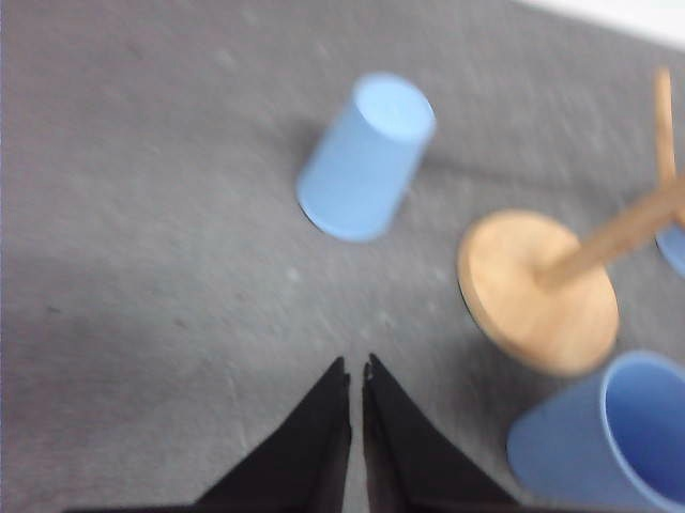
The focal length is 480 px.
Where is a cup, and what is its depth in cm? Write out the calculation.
Location: (353, 182)
Edges: (324, 136), (411, 177)
Size in pixels = sqrt((411 - 324)^2 + (177 - 136)^2) = 96 px
True size: about 7.2 cm
Depth = focal length * true size / size in pixels = 480 * 7.2 / 96 = 36.0 cm
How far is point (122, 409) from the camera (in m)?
0.29
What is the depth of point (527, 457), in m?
0.32
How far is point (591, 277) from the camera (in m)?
0.44
